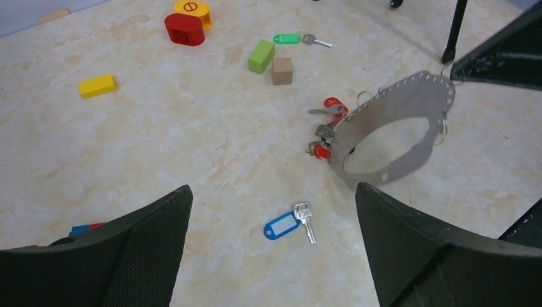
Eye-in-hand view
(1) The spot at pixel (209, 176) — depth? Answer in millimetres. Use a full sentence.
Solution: From where the picture was taken, the spot at pixel (209, 176) is about 371 millimetres away.
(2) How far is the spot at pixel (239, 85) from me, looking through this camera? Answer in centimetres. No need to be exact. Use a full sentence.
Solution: Measured from the camera, the spot at pixel (239, 85) is 44 centimetres away.
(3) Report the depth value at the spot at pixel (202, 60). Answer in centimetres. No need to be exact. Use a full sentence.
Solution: Relative to the camera, the spot at pixel (202, 60) sits at a depth of 46 centimetres.
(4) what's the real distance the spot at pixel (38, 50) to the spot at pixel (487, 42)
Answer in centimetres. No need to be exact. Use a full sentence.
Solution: A string stretched from the spot at pixel (38, 50) to the spot at pixel (487, 42) would measure 63 centimetres.
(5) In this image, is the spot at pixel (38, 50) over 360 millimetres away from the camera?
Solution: yes
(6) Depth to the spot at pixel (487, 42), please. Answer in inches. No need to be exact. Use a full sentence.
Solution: The distance from the camera to the spot at pixel (487, 42) is 9 inches.
